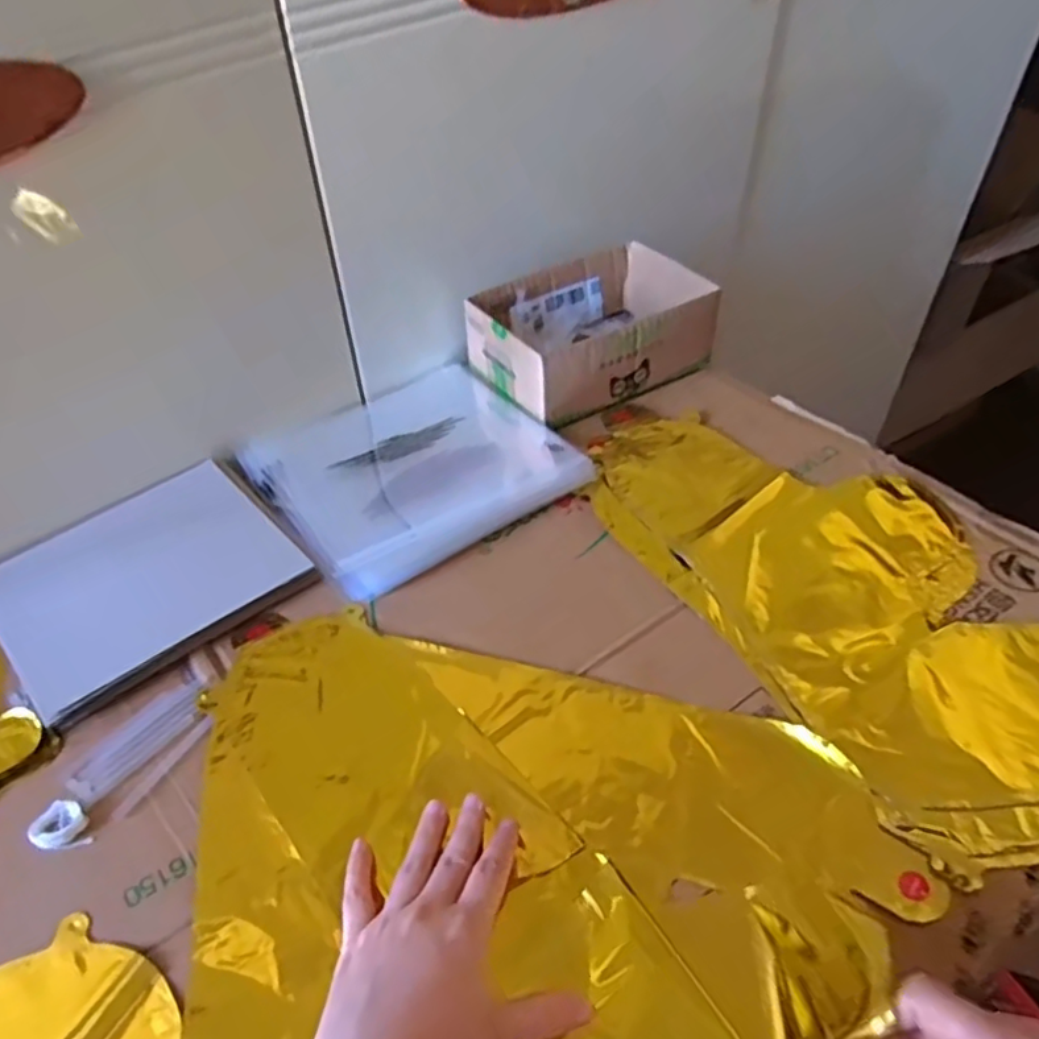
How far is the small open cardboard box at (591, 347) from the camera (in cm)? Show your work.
Edges: (475, 374), (720, 288)
Physical size ~ 23.0 cm
Apparent size = sqrt((720 - 475)**2 + (374 - 288)**2) = 260 px
Focal length ~ 760 px
Distance = focal length * physical size / apparent size = 760 * 23.0 / 260 = 67.2 cm
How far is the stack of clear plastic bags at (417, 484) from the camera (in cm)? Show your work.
Edges: (319, 569), (562, 437)
Physical size ~ 22.2 cm
Apparent size = sqrt((562 - 319)**2 + (569 - 437)**2) = 277 px
Distance = focal length * physical size / apparent size = 760 * 22.2 / 277 = 60.9 cm
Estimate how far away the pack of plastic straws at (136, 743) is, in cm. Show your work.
Edges: (71, 798), (205, 685)
Physical size ~ 10.8 cm
Apparent size = sqrt((205 - 71)**2 + (798 - 685)**2) = 175 px
Distance = focal length * physical size / apparent size = 760 * 10.8 / 175 = 46.9 cm
